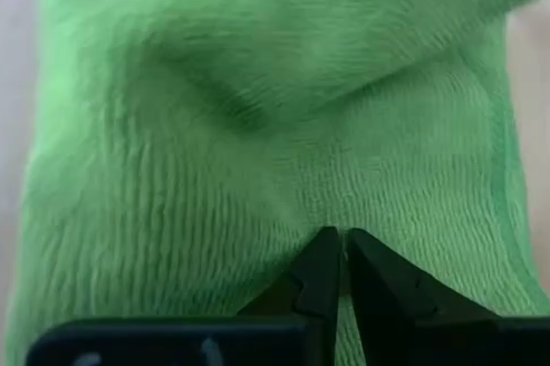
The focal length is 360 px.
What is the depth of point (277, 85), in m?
0.107
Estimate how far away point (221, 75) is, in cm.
10.2
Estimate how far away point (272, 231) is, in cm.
10.4
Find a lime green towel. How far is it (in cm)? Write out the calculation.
Position in the image: (271, 107)
Endpoints: (27, 176), (522, 176)
Span in pixels = 522 - 27 = 495 px
Real span ≈ 16.0 cm
Distance = focal length · real span / span in pixels = 360 · 16.0 / 495 = 11.6 cm
